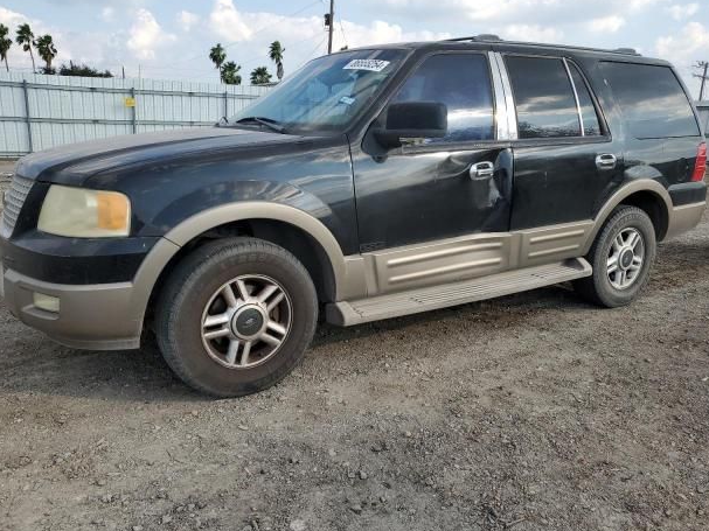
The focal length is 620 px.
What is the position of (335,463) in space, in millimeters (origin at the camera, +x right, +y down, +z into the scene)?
(-83, 880, 2756)

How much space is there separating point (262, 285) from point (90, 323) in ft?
2.86

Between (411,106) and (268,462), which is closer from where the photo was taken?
(268,462)

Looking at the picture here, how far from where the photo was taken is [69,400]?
3.30 metres

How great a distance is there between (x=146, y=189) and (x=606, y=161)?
3.33 metres

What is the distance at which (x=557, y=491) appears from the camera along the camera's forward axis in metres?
2.57

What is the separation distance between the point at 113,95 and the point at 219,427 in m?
22.1

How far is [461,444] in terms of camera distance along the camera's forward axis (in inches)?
115

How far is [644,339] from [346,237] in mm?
2349

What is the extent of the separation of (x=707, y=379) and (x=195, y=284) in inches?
118

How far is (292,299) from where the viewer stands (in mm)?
3395

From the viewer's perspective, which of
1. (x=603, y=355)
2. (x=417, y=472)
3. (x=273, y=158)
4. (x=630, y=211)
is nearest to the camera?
(x=417, y=472)

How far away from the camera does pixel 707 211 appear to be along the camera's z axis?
1106 cm

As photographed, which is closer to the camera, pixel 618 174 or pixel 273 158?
pixel 273 158

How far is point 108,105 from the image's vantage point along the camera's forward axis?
22.4 metres

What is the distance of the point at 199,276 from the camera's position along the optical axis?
10.1ft

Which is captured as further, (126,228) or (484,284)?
(484,284)

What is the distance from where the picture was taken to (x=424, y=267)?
3853 millimetres

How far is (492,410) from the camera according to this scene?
328 cm

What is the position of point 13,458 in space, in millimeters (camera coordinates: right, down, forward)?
(-1508, 852, 2741)

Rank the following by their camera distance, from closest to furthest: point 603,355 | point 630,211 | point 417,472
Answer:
1. point 417,472
2. point 603,355
3. point 630,211

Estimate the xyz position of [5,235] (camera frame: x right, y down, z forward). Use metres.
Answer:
(-1.84, -0.16, 3.26)

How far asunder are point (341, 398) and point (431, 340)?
1.08m
